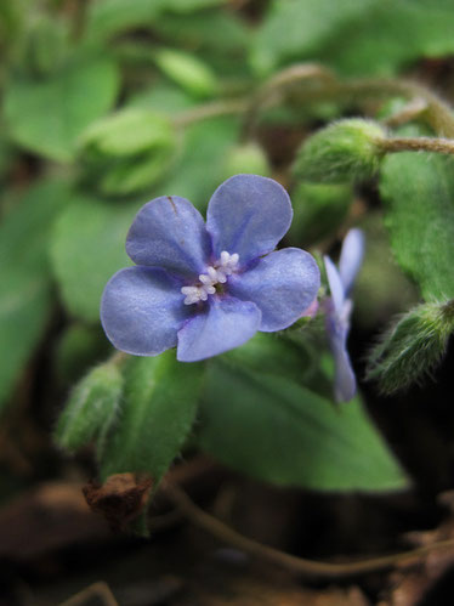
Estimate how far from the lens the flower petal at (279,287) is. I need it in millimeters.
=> 59 mm
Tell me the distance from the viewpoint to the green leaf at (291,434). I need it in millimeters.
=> 78 mm
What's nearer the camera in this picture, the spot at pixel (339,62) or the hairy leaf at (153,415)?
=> the hairy leaf at (153,415)
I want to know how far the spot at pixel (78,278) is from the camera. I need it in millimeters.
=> 84 mm
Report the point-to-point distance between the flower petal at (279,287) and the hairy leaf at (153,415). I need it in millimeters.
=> 14 mm
